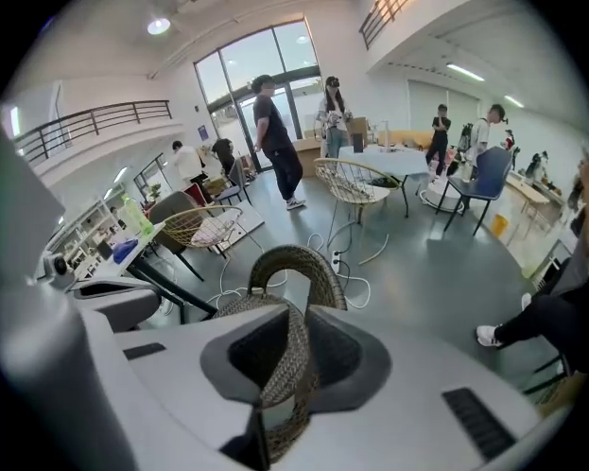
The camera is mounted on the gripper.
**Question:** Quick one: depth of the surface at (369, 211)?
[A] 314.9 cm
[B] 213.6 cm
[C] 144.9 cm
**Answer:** C

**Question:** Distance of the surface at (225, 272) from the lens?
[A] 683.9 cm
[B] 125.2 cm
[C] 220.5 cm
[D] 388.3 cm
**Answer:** B

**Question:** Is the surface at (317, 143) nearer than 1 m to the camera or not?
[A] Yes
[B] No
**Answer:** B

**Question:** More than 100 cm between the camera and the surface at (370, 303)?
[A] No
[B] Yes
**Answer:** A

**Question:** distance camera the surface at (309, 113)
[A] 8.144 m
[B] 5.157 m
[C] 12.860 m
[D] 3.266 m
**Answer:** D

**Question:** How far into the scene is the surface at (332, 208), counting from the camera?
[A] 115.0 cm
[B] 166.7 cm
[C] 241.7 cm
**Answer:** B

